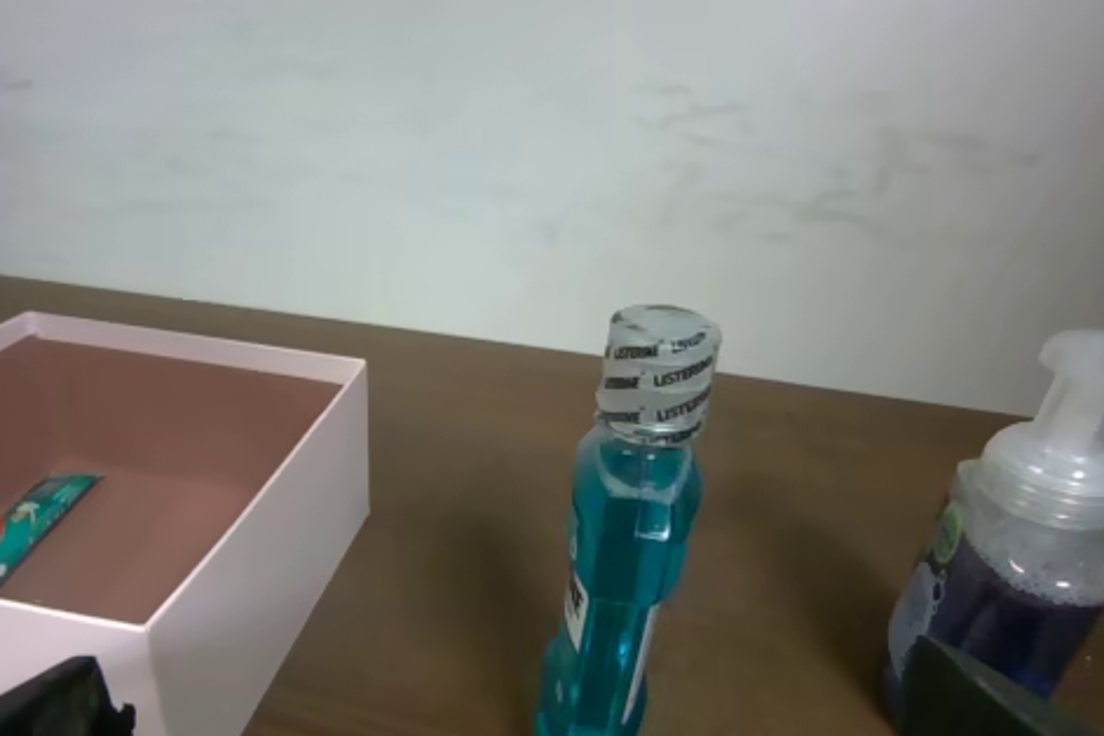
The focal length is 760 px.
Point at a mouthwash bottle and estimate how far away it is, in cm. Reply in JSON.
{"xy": [636, 493], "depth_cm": 21.2}
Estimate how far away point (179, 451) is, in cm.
41.7
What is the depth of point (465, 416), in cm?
52.9
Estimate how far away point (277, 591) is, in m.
0.31
